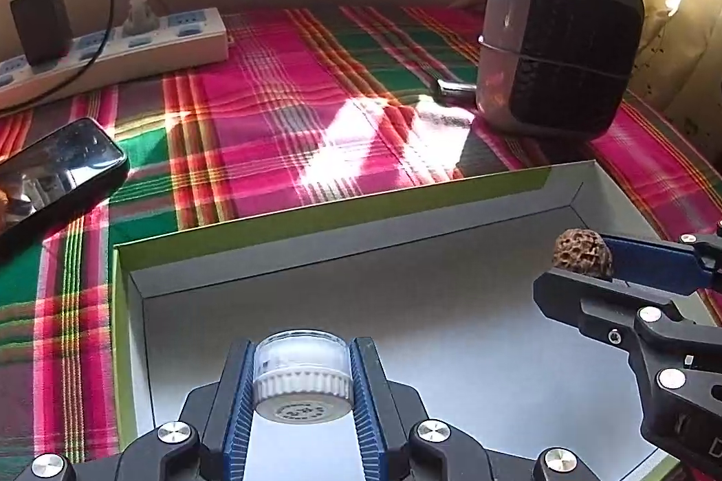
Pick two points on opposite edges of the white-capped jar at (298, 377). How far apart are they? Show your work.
Actual size ≈ 2.5 cm
Opposite edges: (253, 377), (352, 377)
Size in pixels = 352 - 253 = 99 px
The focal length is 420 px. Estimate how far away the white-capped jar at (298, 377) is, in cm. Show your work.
Distance = focal length * actual size / size in pixels = 420 * 2.5 / 99 = 10.6 cm
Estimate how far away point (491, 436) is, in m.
0.135
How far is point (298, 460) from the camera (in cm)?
13.1
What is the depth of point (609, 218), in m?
0.184
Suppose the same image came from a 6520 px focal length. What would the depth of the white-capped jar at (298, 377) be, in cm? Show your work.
Distance = focal length * actual size / size in pixels = 6520 * 2.5 / 99 = 164.6 cm
